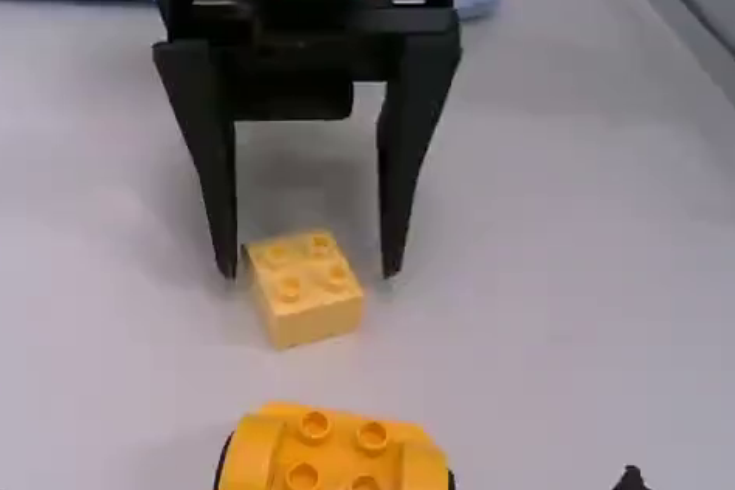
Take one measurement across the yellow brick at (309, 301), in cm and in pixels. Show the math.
Actual size ≈ 3.9 cm
Edges: (294, 236), (319, 339)
Apparent size = √((319 - 294)² + (339 - 236)²) = 106 px
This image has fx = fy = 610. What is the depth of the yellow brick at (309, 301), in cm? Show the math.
Distance from the camera = focal length · actual size / apparent size = 610 · 3.9 / 106 = 22.4 cm
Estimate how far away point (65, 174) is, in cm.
27.2
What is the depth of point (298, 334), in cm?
21.1
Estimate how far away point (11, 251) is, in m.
0.238
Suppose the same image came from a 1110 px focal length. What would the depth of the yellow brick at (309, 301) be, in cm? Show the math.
Distance from the camera = focal length · actual size / apparent size = 1110 · 3.9 / 106 = 40.8 cm
